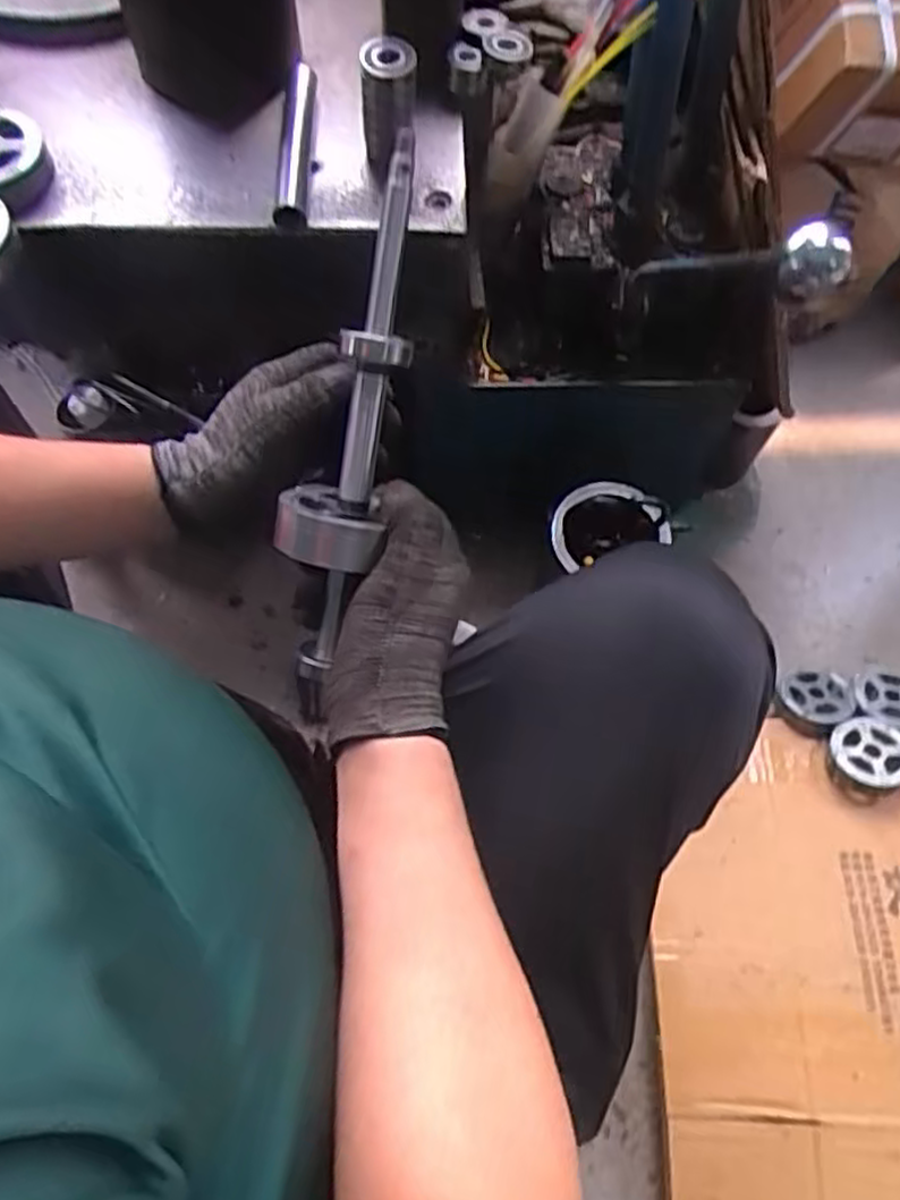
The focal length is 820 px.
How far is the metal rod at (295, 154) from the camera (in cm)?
60.8
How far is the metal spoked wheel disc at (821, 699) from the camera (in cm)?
88.4
